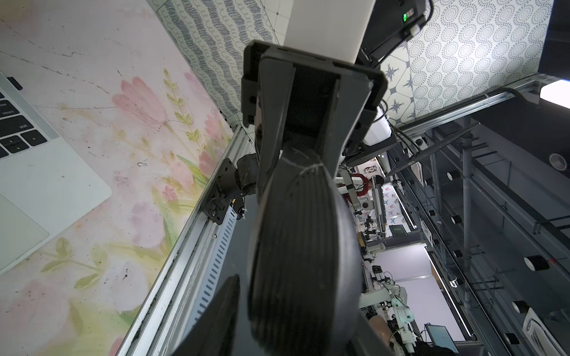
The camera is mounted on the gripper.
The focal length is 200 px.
Does the spot at pixel (x=395, y=74) or the spot at pixel (x=58, y=254) sit farther from the camera?
The spot at pixel (x=395, y=74)

how much further is the spot at pixel (x=73, y=136) than the spot at pixel (x=326, y=128) from the cam
0.177 metres

Which one is farther, camera-wise: the spot at pixel (x=411, y=18) or the spot at pixel (x=69, y=222)?
The spot at pixel (x=69, y=222)

